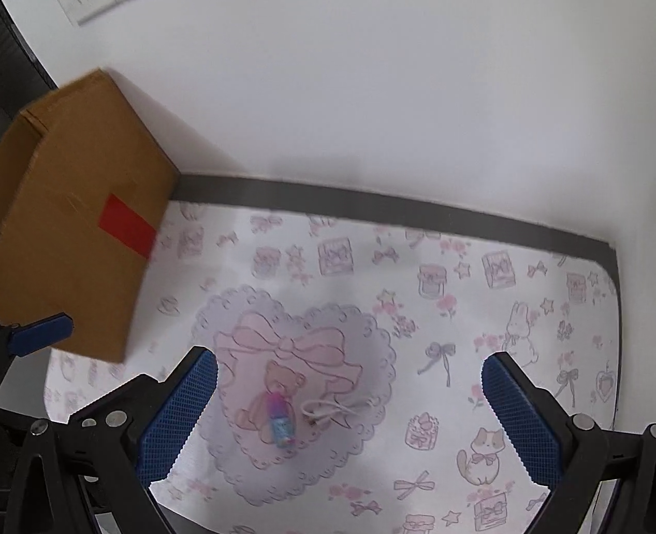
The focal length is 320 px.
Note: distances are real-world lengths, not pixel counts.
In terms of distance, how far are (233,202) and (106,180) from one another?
16.2cm

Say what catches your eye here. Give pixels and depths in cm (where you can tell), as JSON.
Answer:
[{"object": "cable", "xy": [333, 410]}, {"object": "tube", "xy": [281, 418], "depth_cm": 26.7}]

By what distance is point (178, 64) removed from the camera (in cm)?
23.2

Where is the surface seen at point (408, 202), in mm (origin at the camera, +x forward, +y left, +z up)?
(351, -91, 74)

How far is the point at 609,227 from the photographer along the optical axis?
27.4cm

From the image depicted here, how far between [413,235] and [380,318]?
0.097m

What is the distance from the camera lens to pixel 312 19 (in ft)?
0.579

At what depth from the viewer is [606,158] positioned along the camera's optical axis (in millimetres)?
196

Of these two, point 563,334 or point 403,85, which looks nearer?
point 403,85

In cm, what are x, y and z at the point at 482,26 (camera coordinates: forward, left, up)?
(14.6, -9.8, 15.7)

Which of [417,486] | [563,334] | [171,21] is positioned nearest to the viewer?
[171,21]

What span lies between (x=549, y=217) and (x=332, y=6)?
1.038 feet

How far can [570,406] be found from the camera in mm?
237

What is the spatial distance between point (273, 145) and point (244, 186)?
0.273 feet

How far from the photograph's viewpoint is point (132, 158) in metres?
0.307

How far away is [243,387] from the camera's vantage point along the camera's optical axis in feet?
0.966

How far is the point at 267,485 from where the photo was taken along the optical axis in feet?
0.831

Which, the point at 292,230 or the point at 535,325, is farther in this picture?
the point at 292,230
